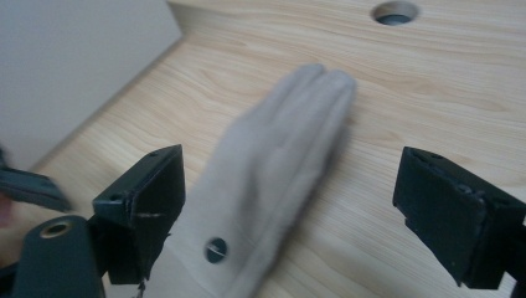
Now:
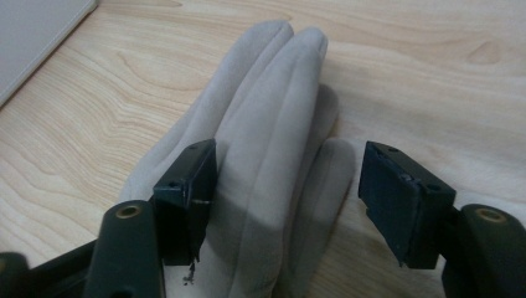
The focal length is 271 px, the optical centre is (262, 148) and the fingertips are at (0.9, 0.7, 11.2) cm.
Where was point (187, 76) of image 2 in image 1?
[251, 87]
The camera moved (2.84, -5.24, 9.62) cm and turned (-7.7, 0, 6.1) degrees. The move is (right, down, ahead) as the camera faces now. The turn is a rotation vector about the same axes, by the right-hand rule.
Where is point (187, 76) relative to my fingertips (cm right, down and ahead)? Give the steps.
Match in image 1: (251, 87)
Lens distortion: small
Without the rotation = (251, 87) rotated by (7.7, 0, -6.1) degrees = (242, 49)
Shift in x = 242 − 187 = 55 px
Pixels from centre = 242 − 262 = -20 px
Depth = (focal length × move right − pixels from centre × move ahead) ÷ shift = (271 × 2.84 − (-20) × 9.62) ÷ 55 = (769.64 − (-192.4)) ÷ 55 = 962.04 ÷ 55 = 17.5 cm
Right of the camera = (x − centre x) × depth ÷ focal length = (187 − 262) × 17.5 ÷ 271 = -4.8 cm
Down from the camera = (y − centre y) × depth ÷ focal length = (76 − 148) × 17.5 ÷ 271 = -4.6 cm
From the fingertips = (right, down, depth) − fingertips = (-4.8, -4.6, 17.5) − (0.9, 0.7, 11.2) = (-5.7, -5.3, 6.3) cm
Would closing now pinch that exact spot? no
